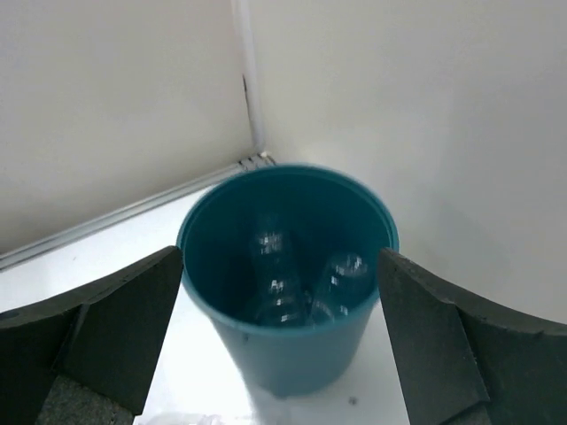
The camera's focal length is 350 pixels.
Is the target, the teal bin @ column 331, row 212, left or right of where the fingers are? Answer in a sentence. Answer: To reach the teal bin @ column 331, row 212, the hand has to go right.
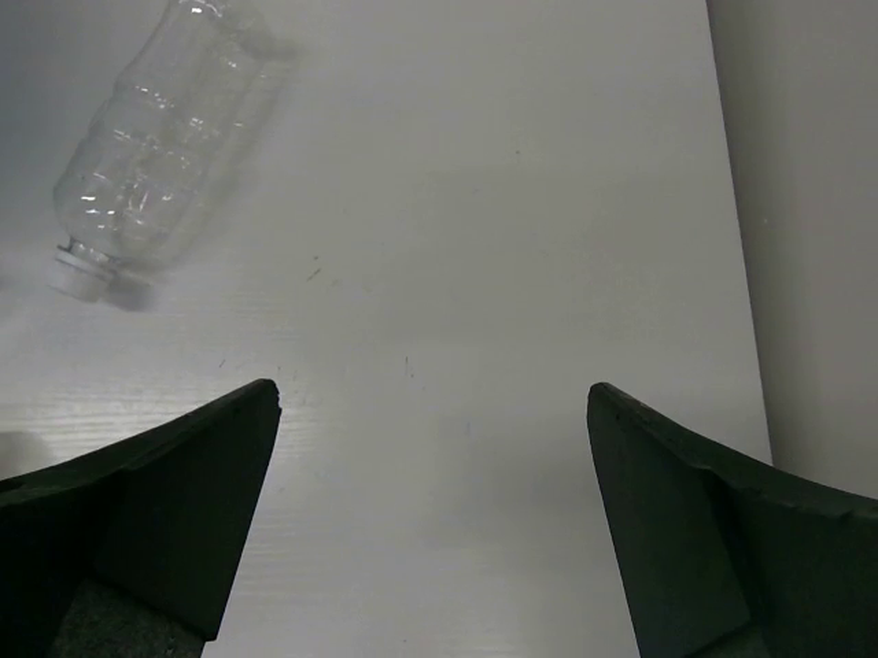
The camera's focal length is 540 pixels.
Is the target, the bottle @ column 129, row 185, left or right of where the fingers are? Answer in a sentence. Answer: To reach the bottle @ column 129, row 185, the hand has to go left.
